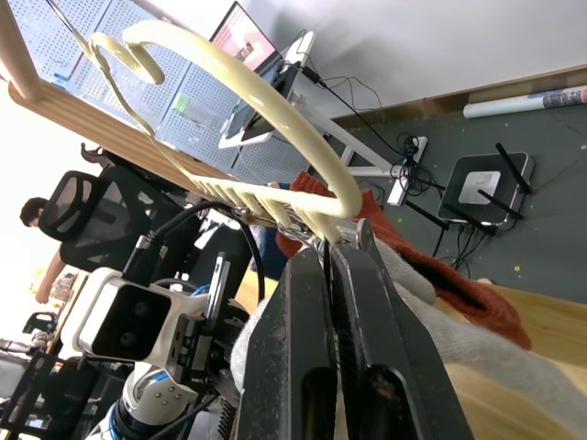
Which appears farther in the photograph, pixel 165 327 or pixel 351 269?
pixel 165 327

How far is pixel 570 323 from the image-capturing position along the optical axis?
0.29m

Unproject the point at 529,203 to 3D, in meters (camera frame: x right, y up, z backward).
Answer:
(0.663, 0.041, -0.994)

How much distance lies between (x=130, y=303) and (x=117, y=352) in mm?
27

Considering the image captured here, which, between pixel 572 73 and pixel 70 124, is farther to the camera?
pixel 572 73

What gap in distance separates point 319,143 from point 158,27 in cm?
4.5

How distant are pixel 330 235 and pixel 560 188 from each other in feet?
3.67

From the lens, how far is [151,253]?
0.22 meters

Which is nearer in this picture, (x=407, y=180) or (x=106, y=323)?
(x=106, y=323)

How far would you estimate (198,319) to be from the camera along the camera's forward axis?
215 millimetres

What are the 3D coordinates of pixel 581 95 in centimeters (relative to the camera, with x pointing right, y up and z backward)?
(79.8, 34.1, -98.0)

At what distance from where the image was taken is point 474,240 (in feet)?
3.50

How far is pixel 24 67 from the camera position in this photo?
39.6 cm

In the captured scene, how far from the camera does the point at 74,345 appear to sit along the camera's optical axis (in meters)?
0.20

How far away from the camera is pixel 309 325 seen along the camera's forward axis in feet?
0.21

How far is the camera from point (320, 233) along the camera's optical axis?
0.311 feet

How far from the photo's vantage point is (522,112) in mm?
1139

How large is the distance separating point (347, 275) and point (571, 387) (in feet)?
0.40

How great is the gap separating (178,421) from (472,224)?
0.97m

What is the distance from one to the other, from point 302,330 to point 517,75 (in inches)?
52.86

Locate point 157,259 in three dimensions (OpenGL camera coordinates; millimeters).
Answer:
(-85, -26, -222)

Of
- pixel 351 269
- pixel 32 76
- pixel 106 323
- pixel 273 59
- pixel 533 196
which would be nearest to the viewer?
pixel 351 269

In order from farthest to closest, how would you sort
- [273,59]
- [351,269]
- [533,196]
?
1. [273,59]
2. [533,196]
3. [351,269]
